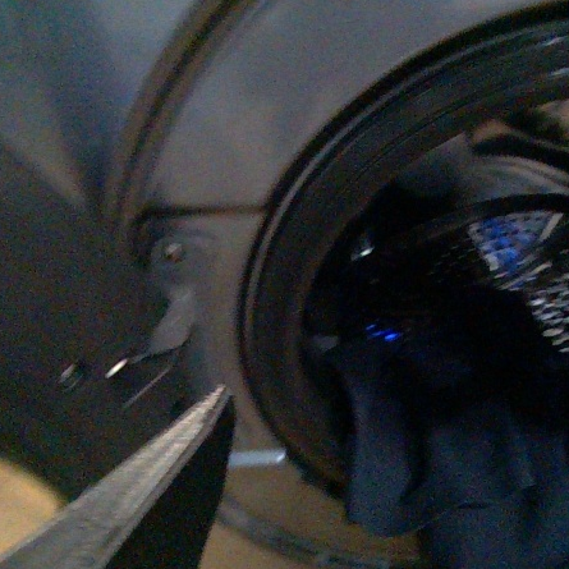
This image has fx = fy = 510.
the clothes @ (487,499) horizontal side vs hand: Right.
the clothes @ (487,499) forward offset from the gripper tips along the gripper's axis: 18.3 cm.
